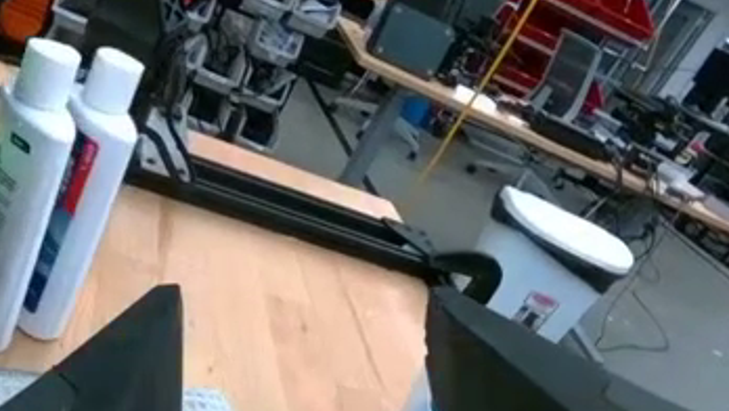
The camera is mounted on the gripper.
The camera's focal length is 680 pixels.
point (x=166, y=112) or point (x=635, y=156) nearer camera - point (x=166, y=112)
point (x=543, y=124) camera range - 267.4 centimetres
point (x=237, y=175)-to-point (x=648, y=384) depth gap - 235.5 centimetres
point (x=352, y=370) distance from viewpoint - 54.4 centimetres
measured distance point (x=352, y=370) to point (x=635, y=156) - 252.6 centimetres
camera-to-point (x=459, y=401) distance - 9.5 centimetres
